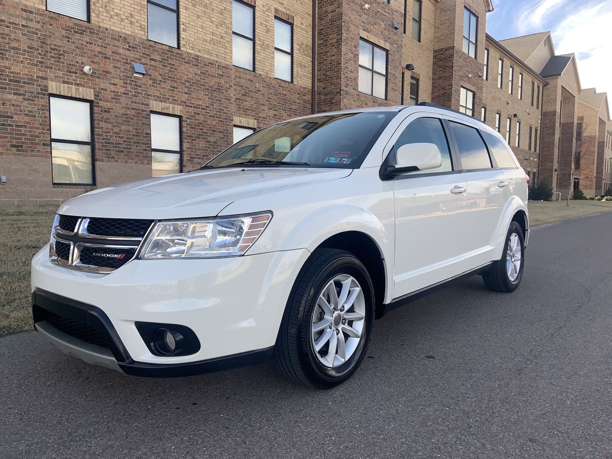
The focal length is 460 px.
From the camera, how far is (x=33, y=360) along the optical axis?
126 inches

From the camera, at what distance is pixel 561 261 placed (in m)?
7.38

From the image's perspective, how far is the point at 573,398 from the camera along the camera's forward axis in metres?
2.72

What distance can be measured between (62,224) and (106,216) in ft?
1.70

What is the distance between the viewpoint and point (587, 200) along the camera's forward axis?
1564 inches

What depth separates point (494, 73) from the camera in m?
27.8

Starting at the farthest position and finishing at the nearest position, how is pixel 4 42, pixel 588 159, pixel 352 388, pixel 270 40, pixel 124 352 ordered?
pixel 588 159 > pixel 270 40 > pixel 4 42 > pixel 352 388 > pixel 124 352

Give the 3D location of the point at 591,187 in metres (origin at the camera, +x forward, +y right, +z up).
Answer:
(54.09, 33.57, 4.89)

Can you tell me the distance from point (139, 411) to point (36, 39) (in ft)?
30.6

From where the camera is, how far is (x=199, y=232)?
7.50ft

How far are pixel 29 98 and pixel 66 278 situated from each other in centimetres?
845

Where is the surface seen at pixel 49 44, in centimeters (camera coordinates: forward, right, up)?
(935, -521, 376)

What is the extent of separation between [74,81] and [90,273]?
8905 millimetres

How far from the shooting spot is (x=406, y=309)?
15.1 ft

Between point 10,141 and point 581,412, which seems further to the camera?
point 10,141

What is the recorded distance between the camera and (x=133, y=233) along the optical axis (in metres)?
2.32

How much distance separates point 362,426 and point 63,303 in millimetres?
1690

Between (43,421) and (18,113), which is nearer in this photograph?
(43,421)

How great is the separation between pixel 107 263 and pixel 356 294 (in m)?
1.49

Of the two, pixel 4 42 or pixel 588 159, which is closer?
pixel 4 42

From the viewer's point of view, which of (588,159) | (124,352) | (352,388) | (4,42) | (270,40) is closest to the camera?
(124,352)

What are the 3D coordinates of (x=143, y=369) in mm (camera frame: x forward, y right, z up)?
(2221, -785, -677)

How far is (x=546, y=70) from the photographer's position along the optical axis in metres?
39.2
